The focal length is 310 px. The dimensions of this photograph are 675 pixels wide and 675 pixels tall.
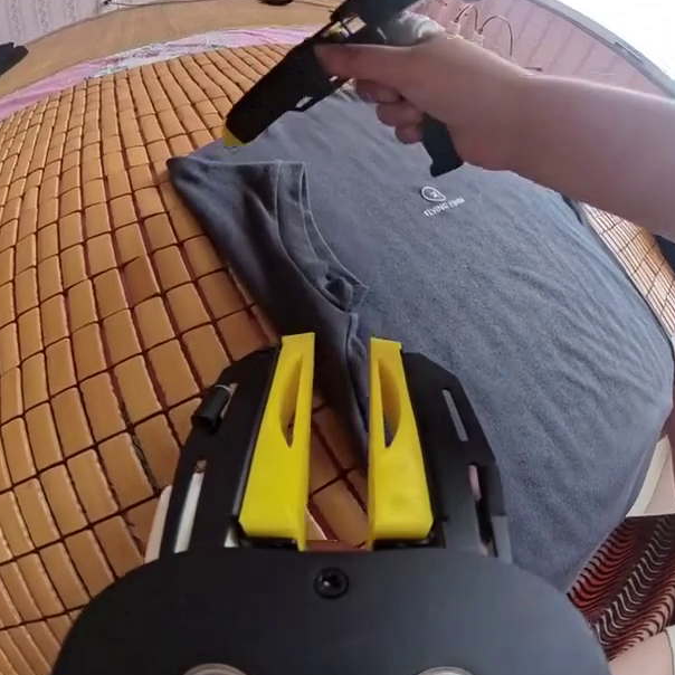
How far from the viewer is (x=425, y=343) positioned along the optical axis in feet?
0.882

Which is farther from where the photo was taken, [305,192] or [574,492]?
[305,192]

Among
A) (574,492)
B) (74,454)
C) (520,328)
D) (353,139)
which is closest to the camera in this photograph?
(74,454)

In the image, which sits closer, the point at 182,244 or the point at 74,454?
the point at 74,454

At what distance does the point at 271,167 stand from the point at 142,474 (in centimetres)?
31.7

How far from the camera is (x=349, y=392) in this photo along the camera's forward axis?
231 mm

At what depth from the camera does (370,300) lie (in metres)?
0.279

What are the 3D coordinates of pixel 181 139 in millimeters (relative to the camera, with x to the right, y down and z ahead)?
(-211, -265, 344)

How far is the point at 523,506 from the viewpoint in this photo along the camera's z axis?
8.59 inches

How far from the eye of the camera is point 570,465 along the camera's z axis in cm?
24.2

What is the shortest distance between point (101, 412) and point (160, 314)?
3.60 inches

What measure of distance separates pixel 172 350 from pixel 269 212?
162 millimetres

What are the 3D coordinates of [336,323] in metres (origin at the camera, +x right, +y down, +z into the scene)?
(0.000, -0.011, 0.247)

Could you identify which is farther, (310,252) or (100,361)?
(310,252)

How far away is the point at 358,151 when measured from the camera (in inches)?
15.14

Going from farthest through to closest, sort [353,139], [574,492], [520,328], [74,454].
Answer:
[353,139] > [520,328] > [574,492] > [74,454]

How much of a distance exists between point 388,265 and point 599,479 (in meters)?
0.320

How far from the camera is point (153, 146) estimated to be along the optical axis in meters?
0.329

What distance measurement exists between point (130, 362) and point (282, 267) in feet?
0.484

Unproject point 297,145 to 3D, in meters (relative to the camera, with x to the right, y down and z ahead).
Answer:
(-0.053, -0.251, 0.368)

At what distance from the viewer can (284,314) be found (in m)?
0.255

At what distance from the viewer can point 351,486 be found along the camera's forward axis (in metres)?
0.212

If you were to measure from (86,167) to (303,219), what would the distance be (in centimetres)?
30.5
